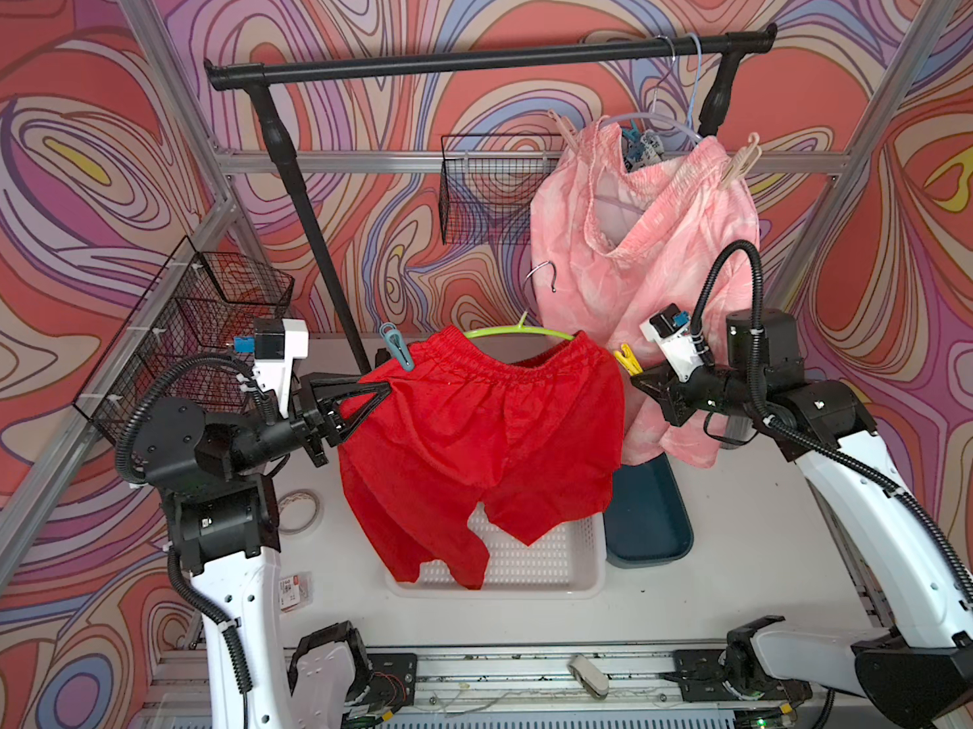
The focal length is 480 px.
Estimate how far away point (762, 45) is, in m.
0.586
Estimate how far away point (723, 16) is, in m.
0.767
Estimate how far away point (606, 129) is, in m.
0.705
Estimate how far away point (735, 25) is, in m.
0.774
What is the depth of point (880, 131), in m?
0.858
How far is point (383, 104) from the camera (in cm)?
85.5
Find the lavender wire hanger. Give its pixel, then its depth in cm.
(674, 41), 57.1 cm
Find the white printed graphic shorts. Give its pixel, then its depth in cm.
(647, 150), 75.7 cm
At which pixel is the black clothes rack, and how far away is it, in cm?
(728, 47), 58.4 cm
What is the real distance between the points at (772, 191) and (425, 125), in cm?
70.2
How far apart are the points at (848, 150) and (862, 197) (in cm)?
9.1
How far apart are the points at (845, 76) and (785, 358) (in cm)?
64.3
